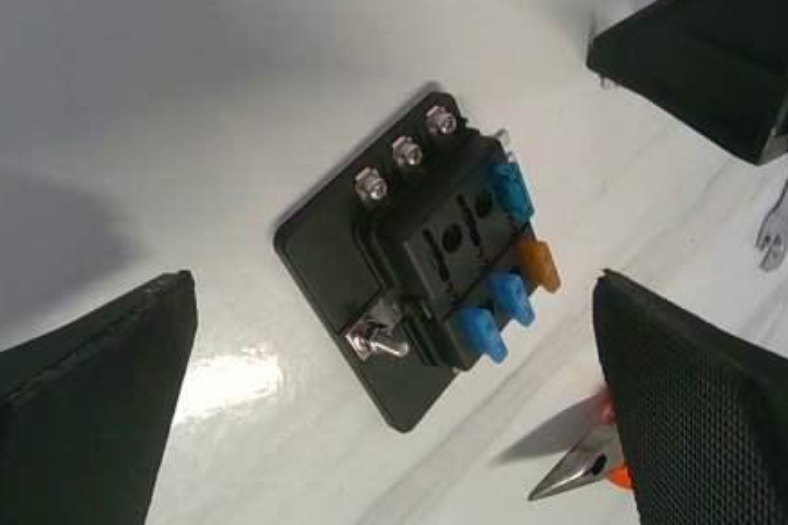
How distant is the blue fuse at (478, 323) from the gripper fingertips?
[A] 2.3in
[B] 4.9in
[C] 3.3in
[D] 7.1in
[A]
